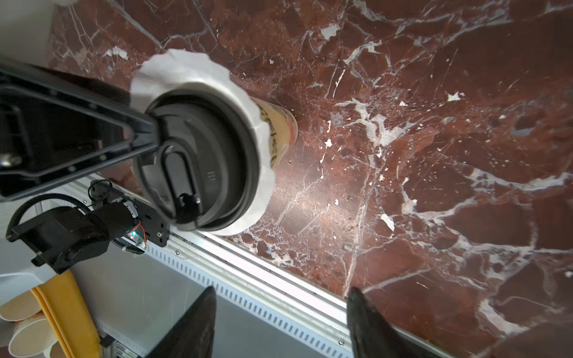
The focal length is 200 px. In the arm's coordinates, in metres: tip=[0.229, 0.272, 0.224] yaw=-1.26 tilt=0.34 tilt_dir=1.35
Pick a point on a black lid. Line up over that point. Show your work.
Black lid: at (201, 161)
Where the gripper would land: (325, 174)
Error right in the picture ~ -0.056 m
Error up in the picture ~ 0.052 m
Picture right, in the arm's axes = (cos(yaw), sin(yaw)) = (cos(-1.26), sin(-1.26)) = (0.306, -0.952)
Picture up, in the arm's axes = (-sin(yaw), cos(yaw)) = (0.952, 0.306)
Move = error right * picture right + error up * picture up = -0.056 * (0.306, -0.952) + 0.052 * (0.952, 0.306) = (0.032, 0.069) m
New position = tip + move = (0.229, 0.272) + (0.032, 0.069) = (0.261, 0.341) m
Distance to move = sqrt(0.032**2 + 0.069**2) = 0.076 m
Lined up already (within 0.02 m)? 0.076 >= 0.02, so no
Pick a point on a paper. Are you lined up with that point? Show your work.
Paper: at (198, 66)
Where the gripper would land: (325, 174)
Error right in the picture ~ -0.059 m
Error up in the picture ~ 0.100 m
Picture right, in the arm's axes = (cos(yaw), sin(yaw)) = (cos(-1.26), sin(-1.26)) = (0.306, -0.952)
Picture up, in the arm's axes = (-sin(yaw), cos(yaw)) = (0.952, 0.306)
Move = error right * picture right + error up * picture up = -0.059 * (0.306, -0.952) + 0.100 * (0.952, 0.306) = (0.077, 0.087) m
New position = tip + move = (0.229, 0.272) + (0.077, 0.087) = (0.306, 0.359) m
Distance to move = sqrt(0.077**2 + 0.087**2) = 0.116 m
Lined up (within 0.02 m)? 0.116 >= 0.02, so no
